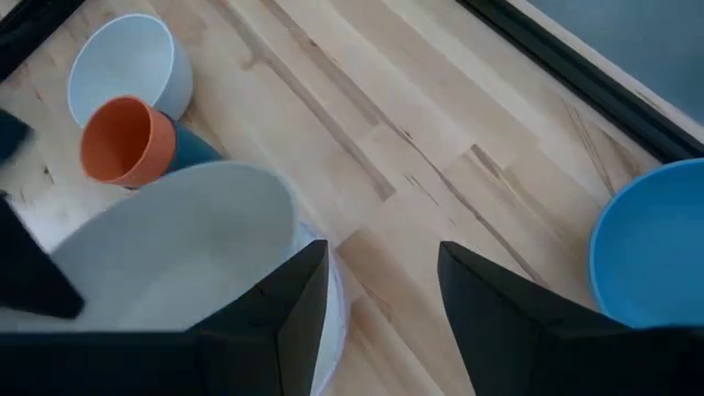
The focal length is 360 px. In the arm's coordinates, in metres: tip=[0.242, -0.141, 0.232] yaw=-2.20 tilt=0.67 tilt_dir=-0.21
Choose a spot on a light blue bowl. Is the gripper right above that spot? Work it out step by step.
Light blue bowl: at (651, 253)
Where the gripper would land: (443, 279)
Offset right in the picture ≈ 0.169 m
Offset up in the picture ≈ 0.020 m
Picture right, in the arm's axes = (cos(yaw), sin(yaw)) = (cos(-2.20), sin(-2.20)) = (-0.589, -0.808)
Picture up, in the arm's axes = (-sin(yaw), cos(yaw)) = (0.808, -0.589)
Move = offset right × picture right + offset up × picture up = 0.169 × (-0.589, -0.808) + 0.020 × (0.808, -0.589) = (-0.083, -0.148) m
Target = tip + move = (0.242, -0.141) + (-0.083, -0.148) = (0.159, -0.289) m
Distance to move = √((-0.083)² + (-0.148)²) = 0.170 m
Lined up (within 0.02 m)? 0.170 ≥ 0.02, so no
